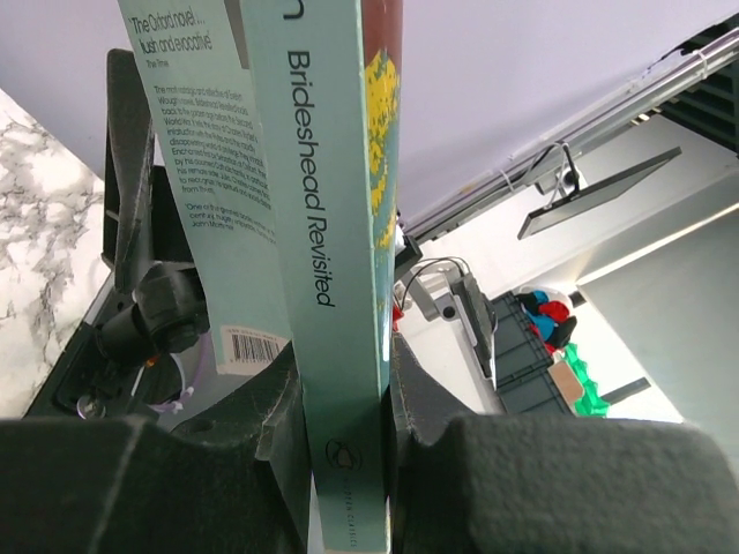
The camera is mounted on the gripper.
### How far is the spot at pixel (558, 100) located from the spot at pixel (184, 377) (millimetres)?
Approximately 705 mm

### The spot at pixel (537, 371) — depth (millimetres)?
Approximately 2462 mm

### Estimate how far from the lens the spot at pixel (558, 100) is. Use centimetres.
Approximately 72.5 cm

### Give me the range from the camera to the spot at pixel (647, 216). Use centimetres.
Approximately 277.7 cm

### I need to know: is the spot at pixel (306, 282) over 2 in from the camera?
Yes

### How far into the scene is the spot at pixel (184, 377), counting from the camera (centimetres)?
Approximately 60.3 cm

